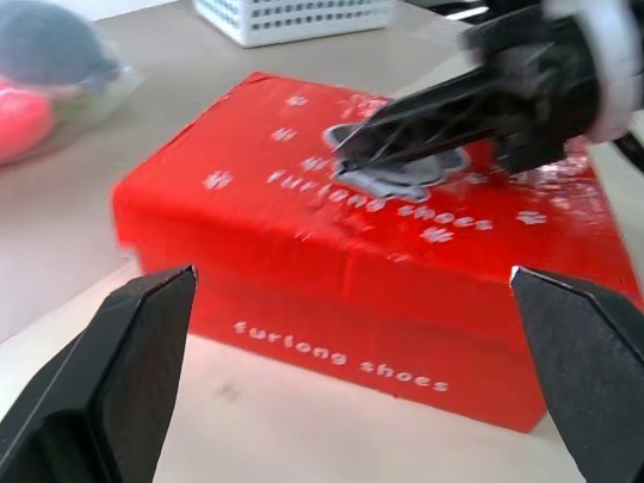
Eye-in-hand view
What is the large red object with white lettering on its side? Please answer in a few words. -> A red shoebox
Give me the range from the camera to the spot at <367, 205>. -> It's 18.8 centimeters away.
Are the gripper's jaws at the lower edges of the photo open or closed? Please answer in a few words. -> The gripper is open.
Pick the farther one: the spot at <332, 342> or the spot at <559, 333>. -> the spot at <332, 342>
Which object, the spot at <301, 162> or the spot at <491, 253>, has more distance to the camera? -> I'd go with the spot at <301, 162>.
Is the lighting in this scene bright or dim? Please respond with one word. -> Bright
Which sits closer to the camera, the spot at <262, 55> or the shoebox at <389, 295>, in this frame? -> I'd say the shoebox at <389, 295>.
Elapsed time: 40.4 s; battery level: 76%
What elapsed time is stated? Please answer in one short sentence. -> The stated elapsed time is 40.4 s.
